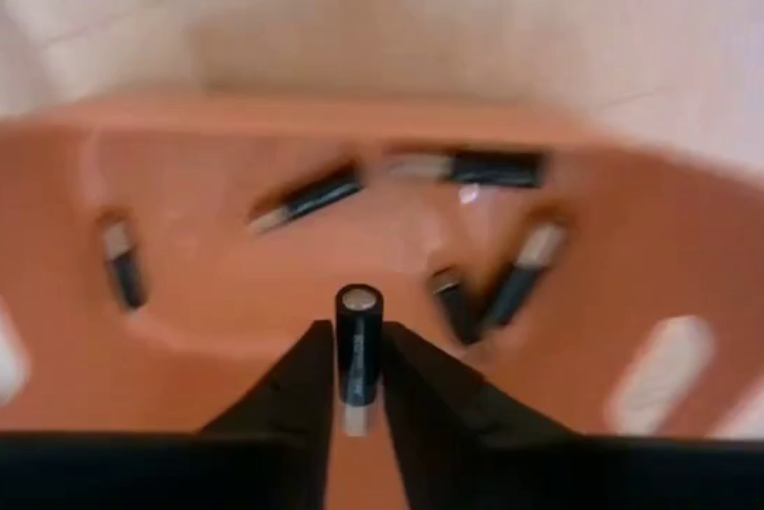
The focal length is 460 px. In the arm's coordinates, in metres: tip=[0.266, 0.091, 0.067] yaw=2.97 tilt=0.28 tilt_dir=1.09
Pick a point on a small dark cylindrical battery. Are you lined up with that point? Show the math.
Small dark cylindrical battery: at (355, 340)
Going straight down, the gripper lands at: (360, 335)
Error right in the picture ≈ -0.002 m
Error up in the picture ≈ 0.009 m
Picture right, in the arm's axes = (cos(yaw), sin(yaw)) = (cos(2.97), sin(2.97)) = (-0.985, 0.171)
Picture up, in the arm's axes = (-sin(yaw), cos(yaw)) = (-0.171, -0.985)
Move = error right × picture right + error up × picture up = -0.002 × (-0.985, 0.171) + 0.009 × (-0.171, -0.985) = (0.000, -0.009) m
Goal = tip + move = (0.266, 0.091) + (0.000, -0.009) = (0.266, 0.082) m
Distance to move = √(0.000² + (-0.009)²) = 0.009 m
Lined up (within 0.02 m)? 0.009 < 0.02, so yes
